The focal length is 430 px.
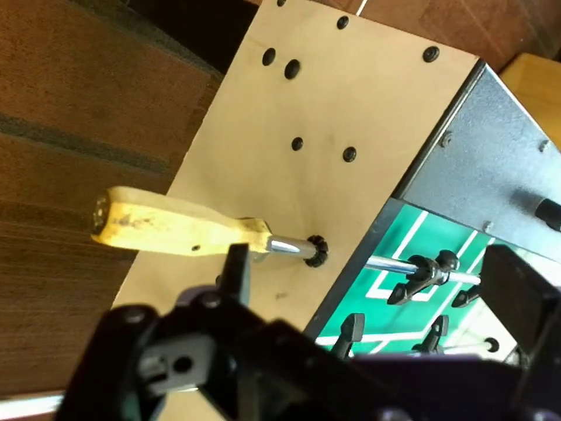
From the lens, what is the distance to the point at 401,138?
0.35 m

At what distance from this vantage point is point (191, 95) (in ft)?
3.98

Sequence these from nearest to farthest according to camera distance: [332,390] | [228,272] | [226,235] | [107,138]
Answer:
[332,390] < [228,272] < [226,235] < [107,138]

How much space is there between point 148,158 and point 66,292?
49.5 centimetres

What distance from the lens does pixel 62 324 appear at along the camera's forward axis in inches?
54.34

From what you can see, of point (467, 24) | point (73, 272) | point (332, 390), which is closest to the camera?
point (332, 390)

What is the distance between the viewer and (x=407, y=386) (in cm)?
8.7

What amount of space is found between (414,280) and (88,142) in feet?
3.07

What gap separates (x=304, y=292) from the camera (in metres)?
0.39

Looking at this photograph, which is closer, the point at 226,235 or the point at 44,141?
the point at 226,235

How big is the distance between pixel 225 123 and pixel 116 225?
0.988 ft

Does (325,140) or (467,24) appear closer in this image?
(325,140)

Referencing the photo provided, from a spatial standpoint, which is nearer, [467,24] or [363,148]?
[363,148]

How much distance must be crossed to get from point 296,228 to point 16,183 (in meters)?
0.96

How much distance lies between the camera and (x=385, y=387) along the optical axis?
0.08 metres

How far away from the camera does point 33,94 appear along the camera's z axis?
1.02 metres

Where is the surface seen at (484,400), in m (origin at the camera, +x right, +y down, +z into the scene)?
(0.040, 0.037, 0.083)

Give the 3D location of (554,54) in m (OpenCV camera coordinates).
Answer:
(1.443, -0.825, 2.253)

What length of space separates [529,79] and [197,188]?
2.10 m

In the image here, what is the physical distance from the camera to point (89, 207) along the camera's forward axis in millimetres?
1216

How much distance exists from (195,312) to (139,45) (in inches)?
44.09

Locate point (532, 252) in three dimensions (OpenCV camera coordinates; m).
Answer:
(0.371, 0.062, 0.628)

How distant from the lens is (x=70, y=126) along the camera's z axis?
3.574 feet
